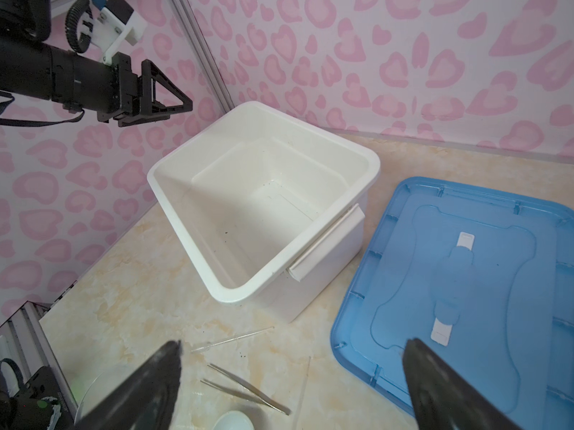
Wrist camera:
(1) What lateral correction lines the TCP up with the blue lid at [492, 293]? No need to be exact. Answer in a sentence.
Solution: Relative to the jaws, the side-to-side position of the blue lid at [492, 293] is 27 centimetres to the right.
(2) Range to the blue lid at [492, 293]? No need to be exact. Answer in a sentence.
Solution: The distance from the camera to the blue lid at [492, 293] is 31 centimetres.
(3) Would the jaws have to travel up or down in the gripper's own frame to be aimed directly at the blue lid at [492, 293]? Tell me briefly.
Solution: You'd move down.
